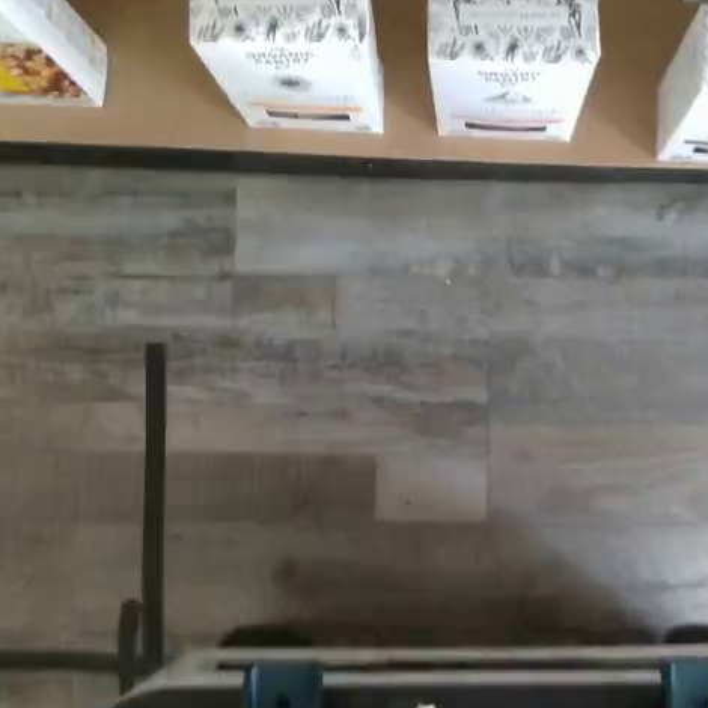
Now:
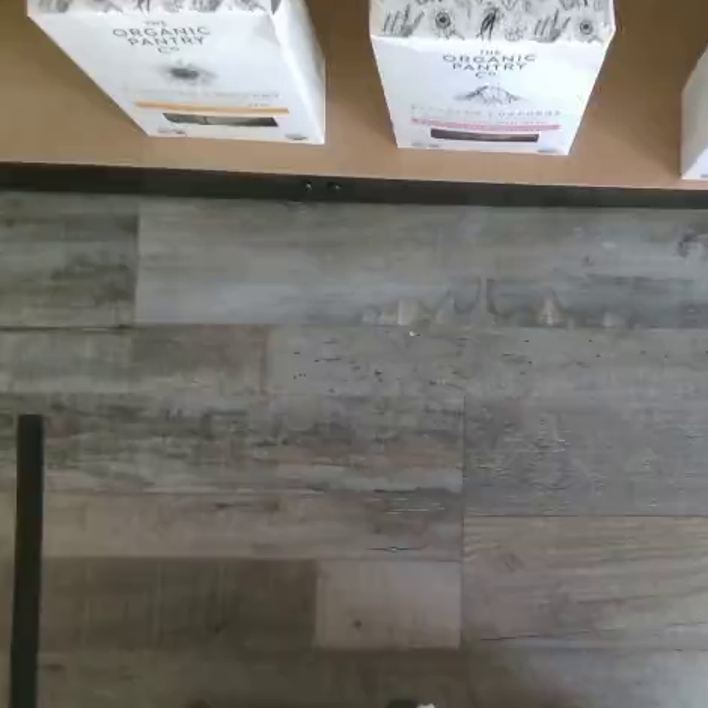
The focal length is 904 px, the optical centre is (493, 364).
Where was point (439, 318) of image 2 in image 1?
[469, 269]
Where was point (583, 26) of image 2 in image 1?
[578, 51]
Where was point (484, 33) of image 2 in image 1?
[508, 57]
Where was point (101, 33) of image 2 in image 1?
[237, 55]
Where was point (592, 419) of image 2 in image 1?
[588, 348]
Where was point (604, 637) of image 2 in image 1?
[596, 515]
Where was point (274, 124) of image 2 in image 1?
[348, 118]
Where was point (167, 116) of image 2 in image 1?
[268, 112]
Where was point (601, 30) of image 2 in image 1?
[591, 55]
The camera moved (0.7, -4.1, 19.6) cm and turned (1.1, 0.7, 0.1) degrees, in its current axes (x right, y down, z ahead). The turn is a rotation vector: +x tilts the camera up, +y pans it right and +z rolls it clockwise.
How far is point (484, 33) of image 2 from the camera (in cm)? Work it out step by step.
Same point in image 1: (508, 57)
Lens distortion: small
With the camera's turn undone = (508, 57) rotated by (-1.1, -0.7, -0.1) degrees = (496, 76)
Parallax in y = 76 - 33 = 43 px
Pixels from centre = 76 - 364 = -288 px
Depth = (focal length × move down - pixels from centre × move ahead) / parallax = (904 × (-4.1) - (-288) × 19.6) / 43 = (-3706.4 - (-5644.8)) / 43 = 1938.4 / 43 = 45.1 cm
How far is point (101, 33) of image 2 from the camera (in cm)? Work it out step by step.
Same point in image 1: (237, 55)
Lens distortion: small
With the camera's turn undone = (237, 55) rotated by (-1.1, -0.7, -0.1) degrees = (226, 74)
Parallax in x = 226 - 101 = 125 px
Pixels from centre = 226 - 493 = -267 px
Depth = (focal length × move right - pixels from centre × move ahead) / parallax = (904 × 0.7 - (-267) × 19.6) / 125 = (632.8 - (-5233.2)) / 125 = 5866 / 125 = 46.9 cm
